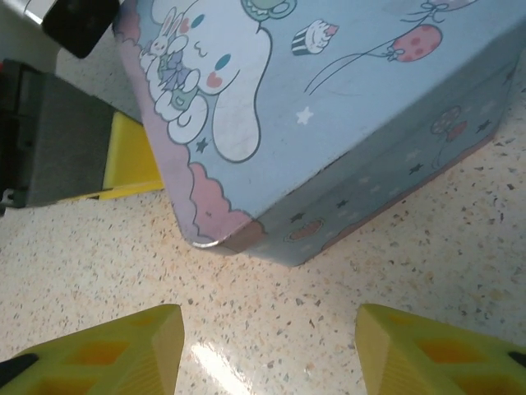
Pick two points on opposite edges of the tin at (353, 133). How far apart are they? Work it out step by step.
True size ≈ 14.6 cm
Endpoints: (147, 133), (494, 133)
Apparent size = 494 - 147 = 347 px
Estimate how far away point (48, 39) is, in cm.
16.9
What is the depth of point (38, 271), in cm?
28.3
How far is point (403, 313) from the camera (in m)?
0.082
